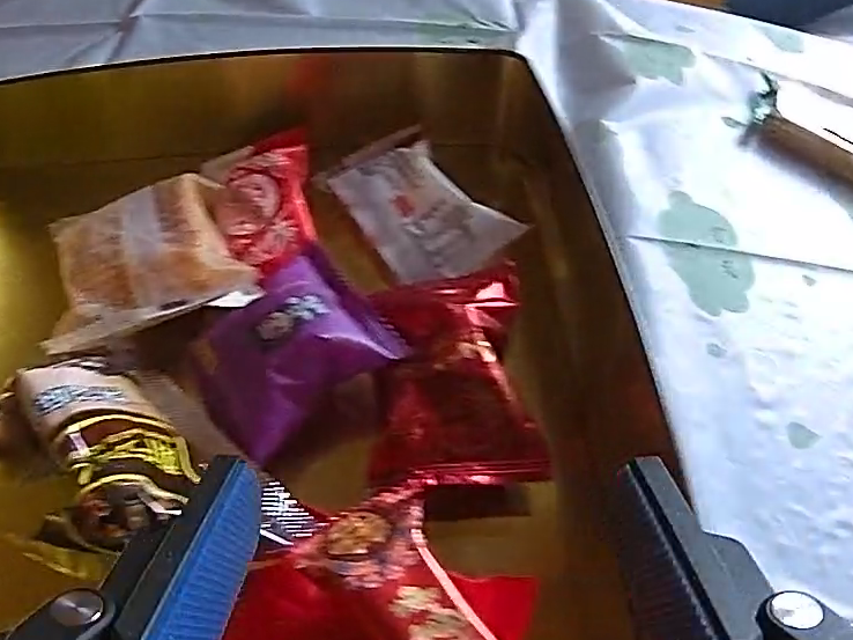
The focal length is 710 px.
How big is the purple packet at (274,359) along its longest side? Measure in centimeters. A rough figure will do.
6 cm
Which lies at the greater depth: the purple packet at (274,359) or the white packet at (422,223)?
the white packet
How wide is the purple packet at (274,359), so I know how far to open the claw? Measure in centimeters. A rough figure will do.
4 cm
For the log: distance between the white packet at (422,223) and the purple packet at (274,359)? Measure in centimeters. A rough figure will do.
8 cm
